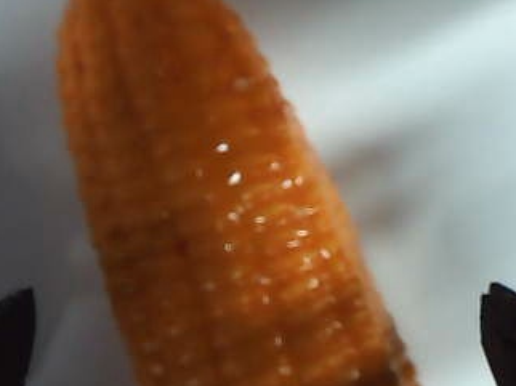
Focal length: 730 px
**Question:** What's the camera depth reading for the corn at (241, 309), in centimetres?
**Answer:** 12.1 cm

**Question:** Gripper-to-corn alignment offset, please. [centimetres]
**Answer:** 0.3 cm left, 0.6 cm up

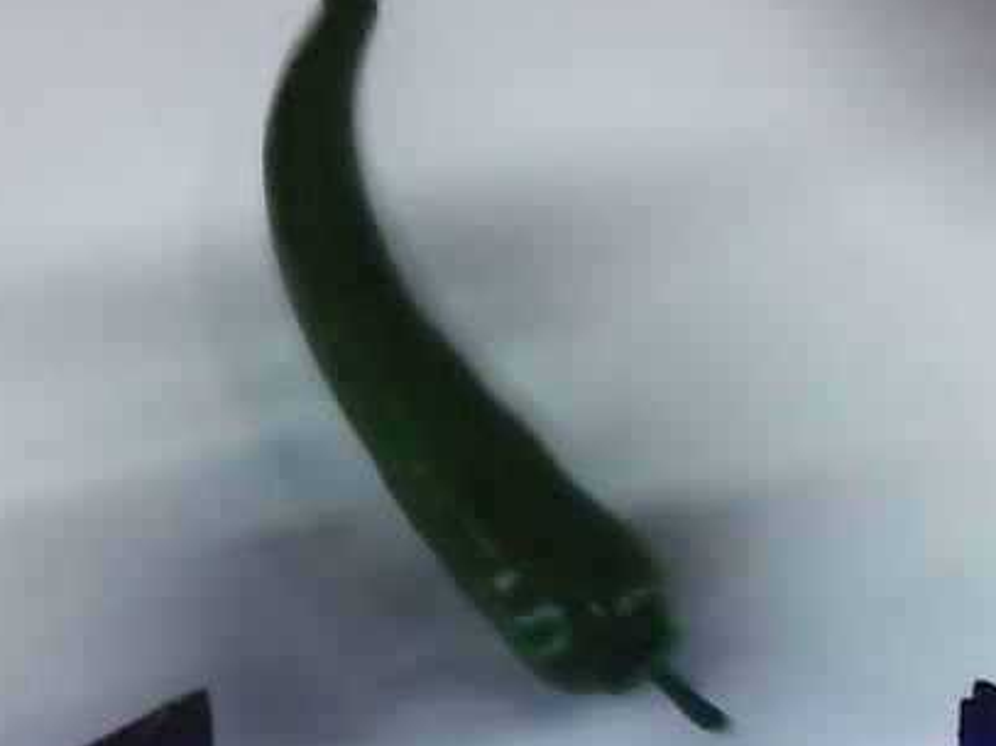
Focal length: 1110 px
**Question:** What's the camera depth reading for the cucumber at (439, 414), in centimetres?
**Answer:** 20.1 cm

**Question:** Gripper-to-cucumber at (439, 414) alignment offset, please. [centimetres]
**Answer:** 2.8 cm left, 1.6 cm up

